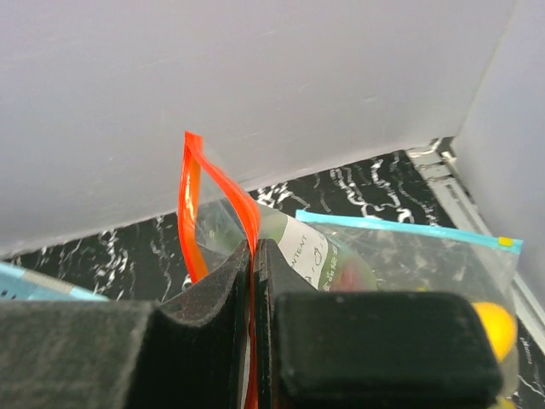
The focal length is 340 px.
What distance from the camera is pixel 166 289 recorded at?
471 mm

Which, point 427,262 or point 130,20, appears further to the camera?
point 427,262

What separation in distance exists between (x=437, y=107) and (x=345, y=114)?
0.489 ft

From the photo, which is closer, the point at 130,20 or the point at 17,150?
the point at 130,20

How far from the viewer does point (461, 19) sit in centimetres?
40.5

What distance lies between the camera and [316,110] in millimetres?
474

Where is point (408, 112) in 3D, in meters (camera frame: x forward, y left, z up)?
(0.511, -0.207, 0.147)

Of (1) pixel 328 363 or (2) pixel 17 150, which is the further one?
(2) pixel 17 150

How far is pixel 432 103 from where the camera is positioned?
50.4 centimetres

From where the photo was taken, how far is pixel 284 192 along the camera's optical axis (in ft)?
1.780

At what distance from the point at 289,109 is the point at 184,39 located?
164 mm

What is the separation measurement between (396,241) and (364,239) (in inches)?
1.69

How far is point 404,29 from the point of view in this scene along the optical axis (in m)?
0.404

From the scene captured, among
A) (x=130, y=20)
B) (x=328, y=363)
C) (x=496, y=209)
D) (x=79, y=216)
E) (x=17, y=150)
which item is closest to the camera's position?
(x=328, y=363)

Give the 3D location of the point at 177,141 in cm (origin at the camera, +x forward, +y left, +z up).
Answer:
(46.3, 13.2, 9.1)

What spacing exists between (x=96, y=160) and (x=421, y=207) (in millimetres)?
468

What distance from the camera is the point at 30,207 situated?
1.610 feet

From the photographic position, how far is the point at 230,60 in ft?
1.283

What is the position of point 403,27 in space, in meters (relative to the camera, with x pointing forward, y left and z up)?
(0.401, -0.157, 0.218)

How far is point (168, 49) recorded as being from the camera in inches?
14.41

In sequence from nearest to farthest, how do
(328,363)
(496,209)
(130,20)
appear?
(328,363), (130,20), (496,209)

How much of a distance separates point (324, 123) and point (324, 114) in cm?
1.6

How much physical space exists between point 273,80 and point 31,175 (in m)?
0.351
